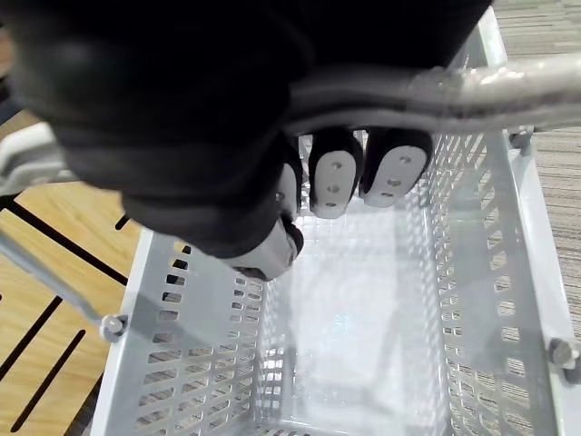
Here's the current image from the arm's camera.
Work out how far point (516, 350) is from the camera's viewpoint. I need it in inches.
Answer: 4.8 in.
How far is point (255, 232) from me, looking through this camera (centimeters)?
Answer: 7.3 cm.
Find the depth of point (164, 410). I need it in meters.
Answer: 0.200 m.
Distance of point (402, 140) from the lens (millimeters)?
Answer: 75 mm.
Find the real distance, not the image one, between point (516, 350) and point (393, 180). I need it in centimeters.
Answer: 9.9 cm.
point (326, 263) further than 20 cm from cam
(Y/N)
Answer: Y.
